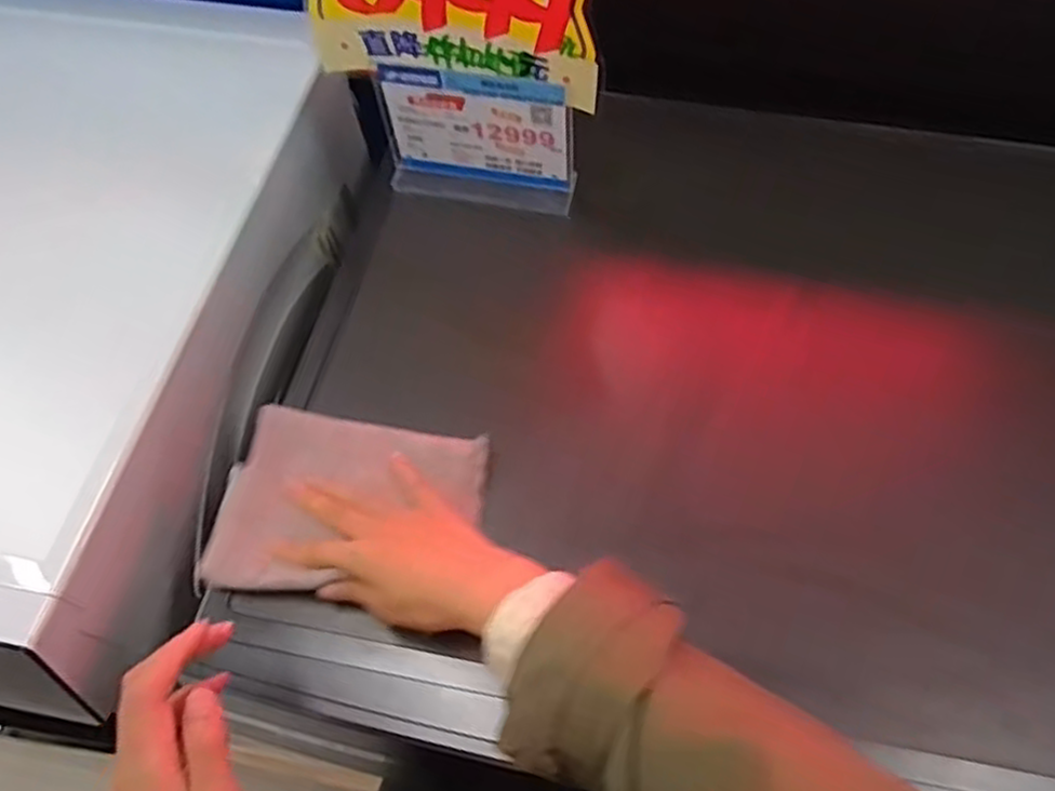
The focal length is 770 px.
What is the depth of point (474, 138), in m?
0.592
